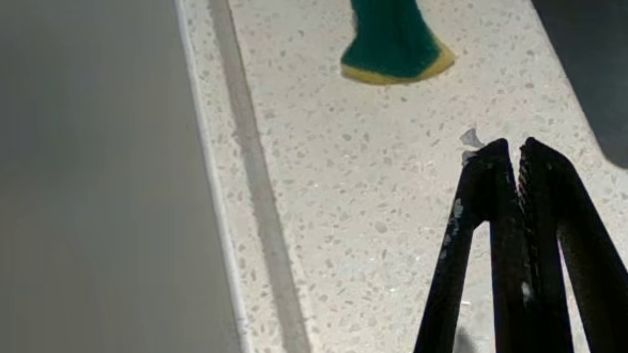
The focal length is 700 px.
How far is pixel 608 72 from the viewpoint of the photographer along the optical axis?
1.846ft

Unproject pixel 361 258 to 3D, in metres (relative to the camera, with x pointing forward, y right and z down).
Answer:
(0.299, 0.021, 0.035)

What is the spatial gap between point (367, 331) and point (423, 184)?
0.07 meters

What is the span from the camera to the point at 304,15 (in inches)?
14.13

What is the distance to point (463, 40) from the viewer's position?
34.4cm

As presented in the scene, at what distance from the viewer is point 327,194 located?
0.31 m

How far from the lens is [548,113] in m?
0.32

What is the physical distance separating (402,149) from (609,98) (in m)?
0.31

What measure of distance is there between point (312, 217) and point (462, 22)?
0.419ft

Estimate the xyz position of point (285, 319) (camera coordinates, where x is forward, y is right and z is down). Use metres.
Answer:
(0.284, -0.010, 0.057)

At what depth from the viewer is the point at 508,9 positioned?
0.35m

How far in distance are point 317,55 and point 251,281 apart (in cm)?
12.0

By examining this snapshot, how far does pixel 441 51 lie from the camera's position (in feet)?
1.10

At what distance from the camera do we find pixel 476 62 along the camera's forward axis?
337mm

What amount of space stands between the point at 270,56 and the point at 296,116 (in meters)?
0.04

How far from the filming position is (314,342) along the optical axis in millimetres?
289

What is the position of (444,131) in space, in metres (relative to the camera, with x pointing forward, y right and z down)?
(0.323, 0.062, -0.021)
